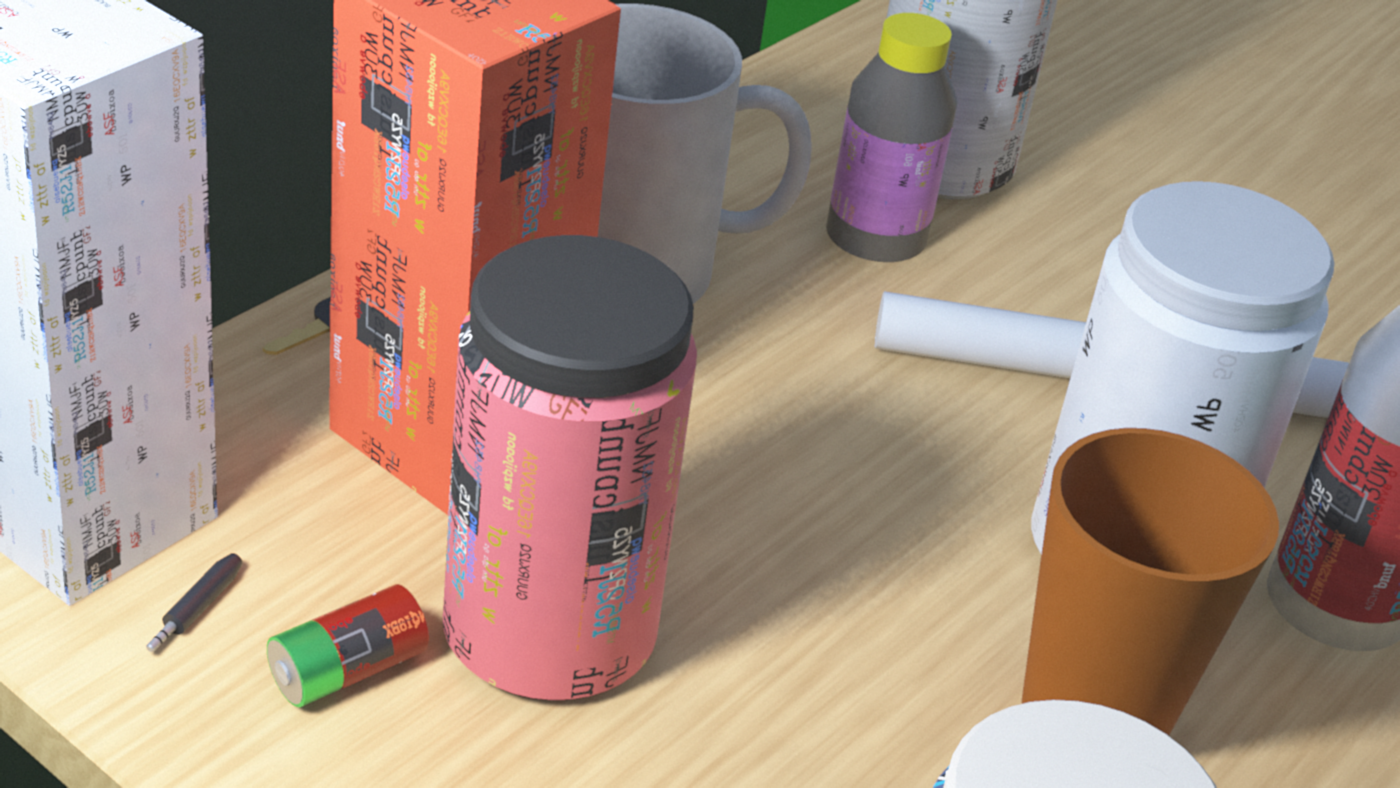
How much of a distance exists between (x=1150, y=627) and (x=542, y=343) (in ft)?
0.722

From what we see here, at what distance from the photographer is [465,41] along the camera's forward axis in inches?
28.26

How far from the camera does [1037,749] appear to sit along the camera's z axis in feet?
2.046

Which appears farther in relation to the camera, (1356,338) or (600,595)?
(1356,338)

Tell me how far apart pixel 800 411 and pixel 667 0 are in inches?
30.16

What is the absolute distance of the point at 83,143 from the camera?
26.38 inches

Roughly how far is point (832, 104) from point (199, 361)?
1.440 feet

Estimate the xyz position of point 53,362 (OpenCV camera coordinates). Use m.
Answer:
(-0.209, -0.010, 0.706)

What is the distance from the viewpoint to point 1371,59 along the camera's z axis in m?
1.209

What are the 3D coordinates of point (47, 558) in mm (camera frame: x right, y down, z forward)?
(-229, 58, 767)

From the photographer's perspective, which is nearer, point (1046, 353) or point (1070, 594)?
point (1070, 594)

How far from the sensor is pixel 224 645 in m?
0.767

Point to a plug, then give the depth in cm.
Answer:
(197,598), 77.1 cm

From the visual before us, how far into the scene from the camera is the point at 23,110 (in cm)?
64.5

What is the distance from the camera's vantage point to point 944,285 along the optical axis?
99.1cm

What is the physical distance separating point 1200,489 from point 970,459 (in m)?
0.152

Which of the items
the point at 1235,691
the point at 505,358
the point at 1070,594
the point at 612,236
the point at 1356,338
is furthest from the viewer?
the point at 1356,338

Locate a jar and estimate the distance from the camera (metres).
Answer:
(566, 464), 0.690 metres

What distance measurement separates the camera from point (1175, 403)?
767 millimetres
